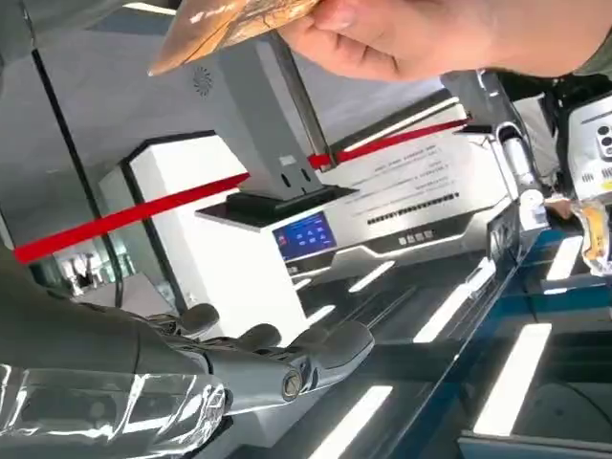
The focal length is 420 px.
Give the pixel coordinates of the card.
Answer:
(229,19)

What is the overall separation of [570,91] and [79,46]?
2074mm

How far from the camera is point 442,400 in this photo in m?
2.917

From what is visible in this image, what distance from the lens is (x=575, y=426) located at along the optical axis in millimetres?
2639

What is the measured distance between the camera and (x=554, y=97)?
5.686 feet

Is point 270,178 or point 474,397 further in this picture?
point 474,397

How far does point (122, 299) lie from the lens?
1.420 m

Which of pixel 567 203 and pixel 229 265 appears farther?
pixel 229 265

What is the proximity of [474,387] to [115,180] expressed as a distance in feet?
11.481

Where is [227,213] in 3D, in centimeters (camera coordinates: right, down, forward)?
(-24.6, -4.8, 126.3)

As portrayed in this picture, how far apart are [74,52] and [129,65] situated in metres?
0.345

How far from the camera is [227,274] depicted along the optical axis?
3.604 m

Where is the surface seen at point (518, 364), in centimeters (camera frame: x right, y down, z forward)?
(148.3, 95.2, 301.5)

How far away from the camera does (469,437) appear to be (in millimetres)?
2400

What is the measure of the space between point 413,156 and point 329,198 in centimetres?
473.8

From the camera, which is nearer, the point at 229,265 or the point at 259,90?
the point at 259,90

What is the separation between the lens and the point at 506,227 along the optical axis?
4.994m

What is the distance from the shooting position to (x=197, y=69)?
4.450 ft
